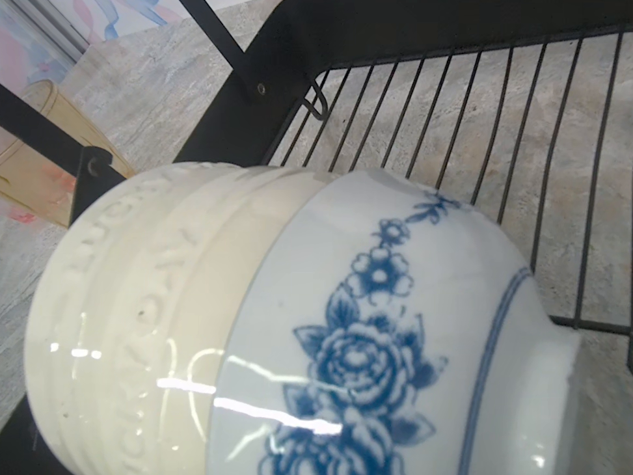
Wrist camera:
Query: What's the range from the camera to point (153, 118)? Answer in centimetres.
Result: 46.6 cm
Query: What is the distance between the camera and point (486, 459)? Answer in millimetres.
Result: 67 mm
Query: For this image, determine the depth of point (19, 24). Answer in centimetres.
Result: 70.5 cm
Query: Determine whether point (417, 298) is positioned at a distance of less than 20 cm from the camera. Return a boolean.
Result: true
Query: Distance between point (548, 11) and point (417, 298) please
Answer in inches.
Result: 7.9 in
